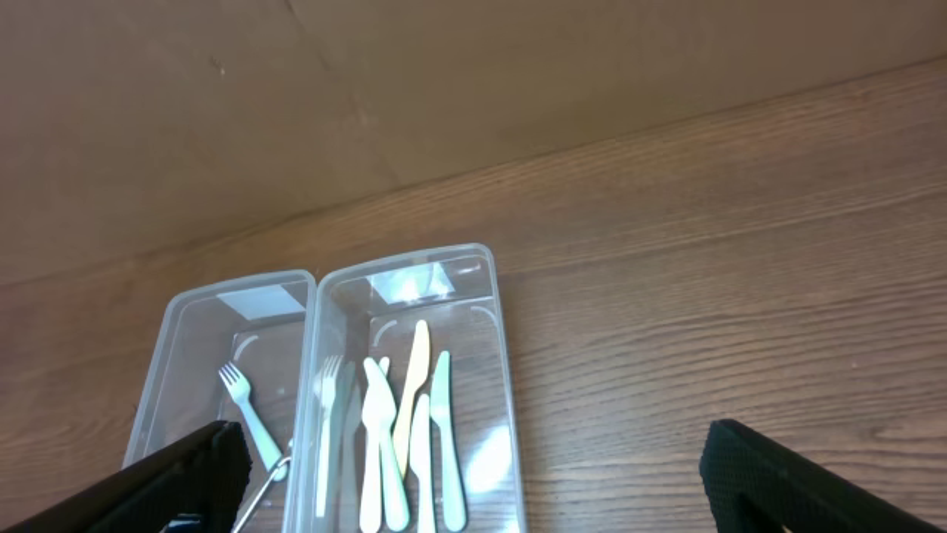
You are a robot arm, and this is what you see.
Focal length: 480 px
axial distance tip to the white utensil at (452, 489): 25cm
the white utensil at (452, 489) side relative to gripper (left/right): Left
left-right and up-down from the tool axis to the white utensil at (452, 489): Left: 2cm / down: 31cm
